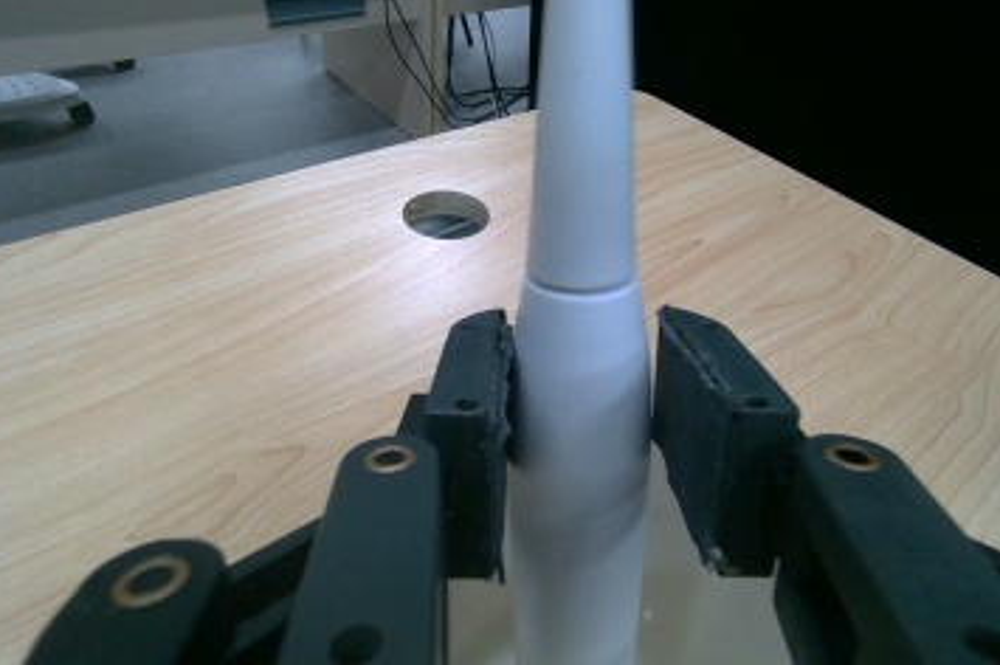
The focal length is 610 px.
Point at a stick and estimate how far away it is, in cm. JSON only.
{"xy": [584, 201], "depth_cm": 8.9}
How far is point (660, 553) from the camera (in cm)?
21.3
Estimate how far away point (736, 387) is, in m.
0.080
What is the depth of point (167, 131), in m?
1.519
